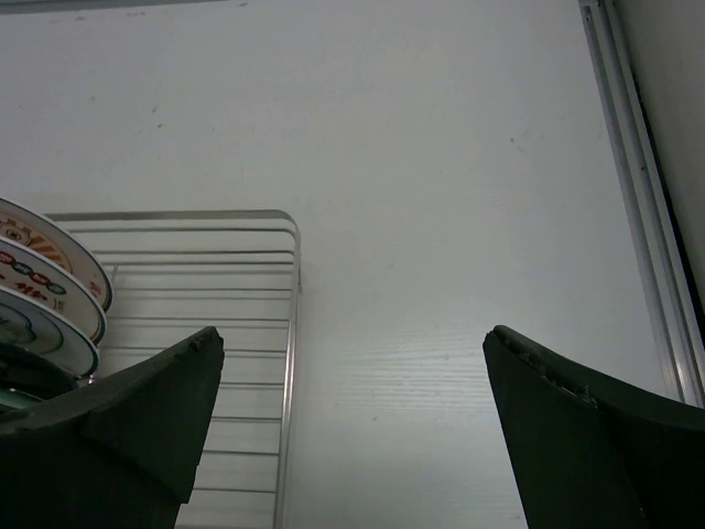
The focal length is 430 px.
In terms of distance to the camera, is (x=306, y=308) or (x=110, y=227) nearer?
(x=306, y=308)

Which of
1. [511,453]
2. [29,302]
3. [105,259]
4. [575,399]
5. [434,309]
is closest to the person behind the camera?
[575,399]

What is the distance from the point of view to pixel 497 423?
387 millimetres

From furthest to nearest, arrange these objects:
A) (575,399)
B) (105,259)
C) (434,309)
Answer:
(105,259), (434,309), (575,399)

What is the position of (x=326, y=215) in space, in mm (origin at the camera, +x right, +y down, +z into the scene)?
(-34, -56, 470)

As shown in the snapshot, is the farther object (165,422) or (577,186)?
(577,186)

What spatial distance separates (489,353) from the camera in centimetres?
14.4

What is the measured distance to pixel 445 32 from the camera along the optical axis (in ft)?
1.78

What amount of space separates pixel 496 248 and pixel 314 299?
193mm

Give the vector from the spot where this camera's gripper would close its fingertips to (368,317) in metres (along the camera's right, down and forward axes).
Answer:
(0.013, 0.026, 0.279)

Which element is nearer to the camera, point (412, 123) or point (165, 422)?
point (165, 422)

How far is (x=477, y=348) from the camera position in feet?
1.35

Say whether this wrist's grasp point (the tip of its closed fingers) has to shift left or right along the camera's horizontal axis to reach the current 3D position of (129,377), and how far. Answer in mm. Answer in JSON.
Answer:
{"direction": "left", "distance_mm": 50}

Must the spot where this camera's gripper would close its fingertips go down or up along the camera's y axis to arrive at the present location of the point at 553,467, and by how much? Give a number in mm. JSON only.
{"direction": "down", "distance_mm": 22}

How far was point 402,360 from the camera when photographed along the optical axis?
411 mm

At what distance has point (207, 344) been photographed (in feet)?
0.44

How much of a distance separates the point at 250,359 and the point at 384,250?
0.568ft

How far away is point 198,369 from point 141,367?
22 millimetres

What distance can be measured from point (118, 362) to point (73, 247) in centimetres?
13.3

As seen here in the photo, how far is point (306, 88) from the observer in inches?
20.86

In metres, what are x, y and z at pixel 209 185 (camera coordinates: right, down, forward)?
(-0.169, -0.093, 0.493)

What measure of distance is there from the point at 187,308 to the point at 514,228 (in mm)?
348

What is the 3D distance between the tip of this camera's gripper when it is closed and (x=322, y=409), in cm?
27.8

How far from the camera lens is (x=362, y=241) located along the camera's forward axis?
1.495ft

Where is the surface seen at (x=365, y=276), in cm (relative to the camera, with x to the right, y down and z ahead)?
(0.8, 0.9, 44.3)

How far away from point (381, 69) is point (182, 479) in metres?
0.52

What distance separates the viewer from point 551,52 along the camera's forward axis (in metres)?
0.52
